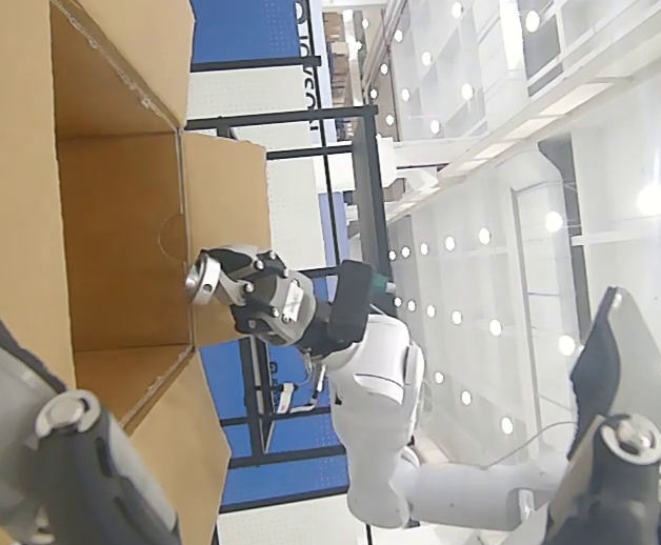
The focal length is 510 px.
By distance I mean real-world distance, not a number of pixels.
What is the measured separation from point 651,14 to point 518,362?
368.5 cm

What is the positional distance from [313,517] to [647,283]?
3.478 m

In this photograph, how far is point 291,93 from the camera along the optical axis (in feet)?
10.722

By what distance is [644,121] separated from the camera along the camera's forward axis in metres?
4.290

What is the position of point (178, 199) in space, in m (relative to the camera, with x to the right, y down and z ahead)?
(-0.157, -0.076, 0.530)

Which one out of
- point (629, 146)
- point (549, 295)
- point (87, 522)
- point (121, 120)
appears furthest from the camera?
point (549, 295)

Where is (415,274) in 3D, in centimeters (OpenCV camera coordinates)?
(117.8, 2.3, 697.8)

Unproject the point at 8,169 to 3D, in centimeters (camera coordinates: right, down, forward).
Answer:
(-11.8, -3.8, 18.8)

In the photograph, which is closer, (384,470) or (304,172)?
(384,470)

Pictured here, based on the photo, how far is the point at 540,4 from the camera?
475.0cm

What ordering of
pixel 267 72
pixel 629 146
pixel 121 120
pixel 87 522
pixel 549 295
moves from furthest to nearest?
pixel 549 295, pixel 629 146, pixel 267 72, pixel 121 120, pixel 87 522

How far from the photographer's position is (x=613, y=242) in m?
4.615

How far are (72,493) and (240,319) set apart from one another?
1.343 ft

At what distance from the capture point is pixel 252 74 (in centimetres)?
323.4

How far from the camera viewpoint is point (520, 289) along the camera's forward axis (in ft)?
18.498

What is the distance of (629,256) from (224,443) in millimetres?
4891

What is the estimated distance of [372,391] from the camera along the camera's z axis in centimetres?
55.6

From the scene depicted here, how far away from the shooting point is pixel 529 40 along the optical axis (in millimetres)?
4993

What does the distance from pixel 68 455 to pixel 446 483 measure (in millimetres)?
648

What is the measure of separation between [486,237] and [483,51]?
212.9 cm

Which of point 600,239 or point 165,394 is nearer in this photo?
point 165,394

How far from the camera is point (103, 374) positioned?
1.367ft

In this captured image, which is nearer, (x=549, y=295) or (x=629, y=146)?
(x=629, y=146)
